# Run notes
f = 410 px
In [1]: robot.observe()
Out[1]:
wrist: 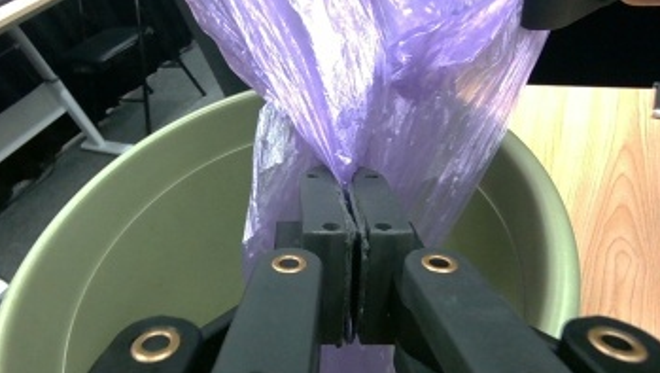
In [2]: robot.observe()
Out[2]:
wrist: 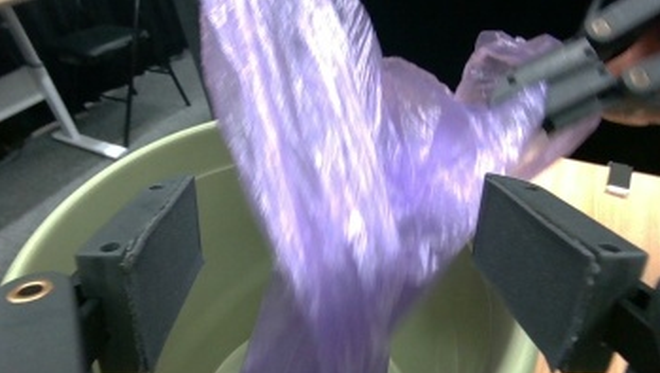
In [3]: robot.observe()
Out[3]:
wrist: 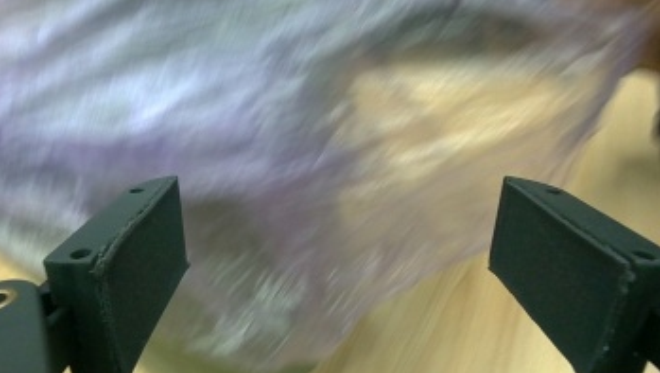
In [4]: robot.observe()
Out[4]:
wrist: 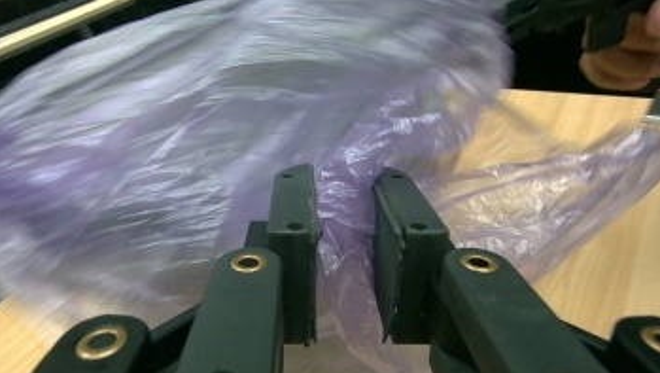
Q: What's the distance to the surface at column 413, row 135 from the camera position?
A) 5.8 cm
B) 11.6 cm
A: B) 11.6 cm
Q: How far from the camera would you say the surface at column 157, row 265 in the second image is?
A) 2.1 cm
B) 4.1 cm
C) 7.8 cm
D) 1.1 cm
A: C) 7.8 cm
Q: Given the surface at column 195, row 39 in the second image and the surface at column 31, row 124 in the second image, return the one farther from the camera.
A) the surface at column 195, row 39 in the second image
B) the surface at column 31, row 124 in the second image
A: B) the surface at column 31, row 124 in the second image
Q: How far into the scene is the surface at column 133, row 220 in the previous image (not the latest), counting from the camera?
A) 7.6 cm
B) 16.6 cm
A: A) 7.6 cm
